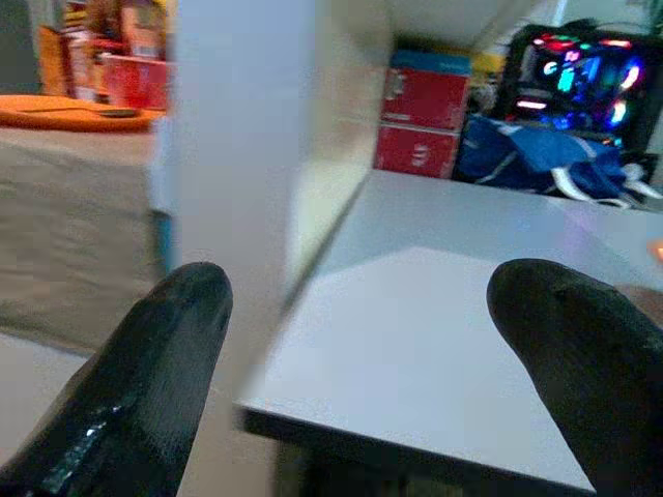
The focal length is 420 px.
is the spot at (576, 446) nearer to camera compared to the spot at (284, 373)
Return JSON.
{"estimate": true}

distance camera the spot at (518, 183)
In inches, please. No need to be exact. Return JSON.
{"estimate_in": 36}

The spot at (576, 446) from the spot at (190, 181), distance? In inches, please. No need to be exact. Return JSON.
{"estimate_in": 11}

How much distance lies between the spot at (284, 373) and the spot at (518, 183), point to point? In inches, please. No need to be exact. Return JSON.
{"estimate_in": 33}

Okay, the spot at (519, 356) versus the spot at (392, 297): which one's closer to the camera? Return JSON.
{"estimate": "spot at (519, 356)"}

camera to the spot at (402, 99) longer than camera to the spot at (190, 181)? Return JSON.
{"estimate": true}

